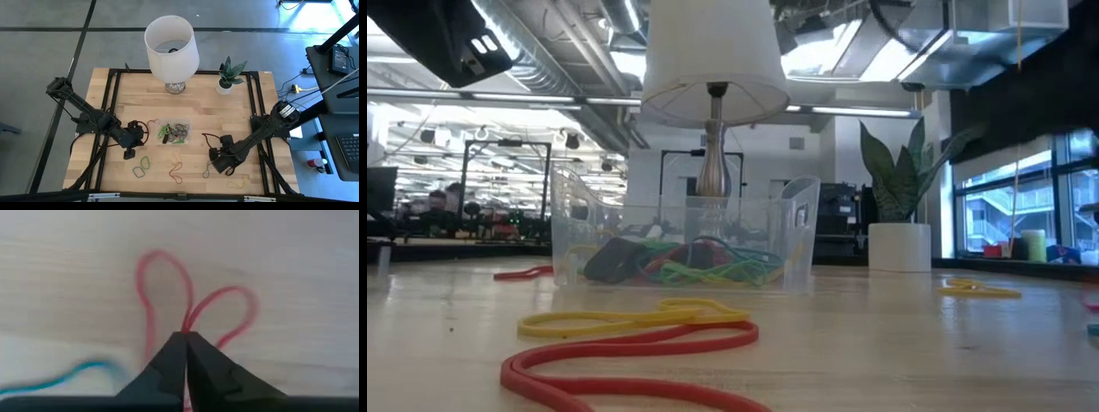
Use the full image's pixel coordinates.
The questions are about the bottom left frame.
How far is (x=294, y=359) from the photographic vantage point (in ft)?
0.475

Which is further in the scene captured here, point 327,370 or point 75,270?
point 327,370

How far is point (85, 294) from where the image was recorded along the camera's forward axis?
11.9 centimetres

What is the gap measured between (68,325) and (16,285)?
0.101 feet

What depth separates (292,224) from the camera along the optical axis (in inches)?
4.95

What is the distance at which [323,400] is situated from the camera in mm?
36

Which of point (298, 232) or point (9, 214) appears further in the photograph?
point (298, 232)

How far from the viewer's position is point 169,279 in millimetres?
123

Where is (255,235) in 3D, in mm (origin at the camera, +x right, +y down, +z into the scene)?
(37, -38, 124)

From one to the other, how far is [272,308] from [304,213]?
0.049 meters

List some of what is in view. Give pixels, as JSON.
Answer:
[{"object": "thin red rubber band", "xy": [165, 292]}]

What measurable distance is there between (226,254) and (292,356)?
0.069 meters

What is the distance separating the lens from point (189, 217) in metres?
0.118

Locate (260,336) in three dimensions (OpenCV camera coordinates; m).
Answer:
(0.043, 0.014, 0.138)

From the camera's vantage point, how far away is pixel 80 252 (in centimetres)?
11.4

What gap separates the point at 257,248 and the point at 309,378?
0.081m

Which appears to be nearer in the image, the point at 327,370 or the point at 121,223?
the point at 121,223

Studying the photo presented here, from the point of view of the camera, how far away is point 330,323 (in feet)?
0.467
